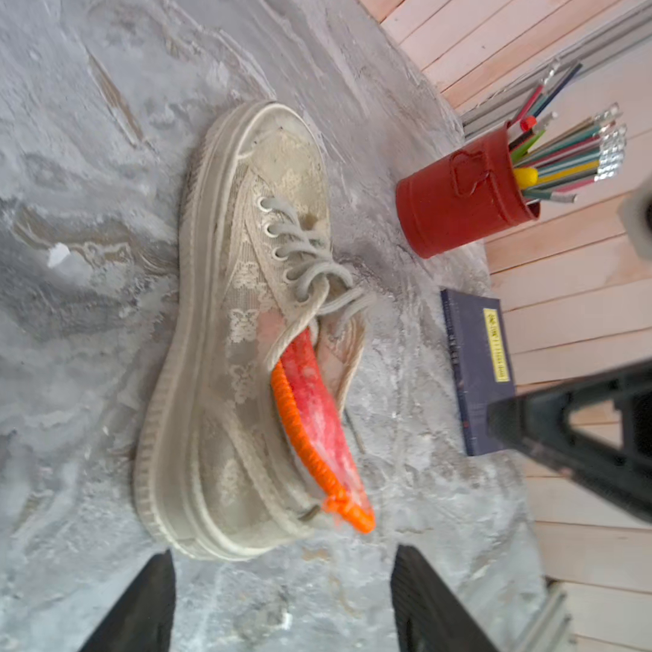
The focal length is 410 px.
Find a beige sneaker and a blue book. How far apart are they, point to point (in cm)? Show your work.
Beige sneaker: pixel (229, 498), depth ≈ 16.4 cm
Blue book: pixel (478, 344), depth ≈ 49.3 cm
Offset in the image plane ≈ 26.3 cm
Depth offset = 49.3 - 16.4 = 32.9 cm
Distance = √(offset in the image plane² + depth offset²) = √(26.3² + 32.9²) = 42.1 cm
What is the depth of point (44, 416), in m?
0.170
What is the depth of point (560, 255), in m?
0.629
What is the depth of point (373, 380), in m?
0.345
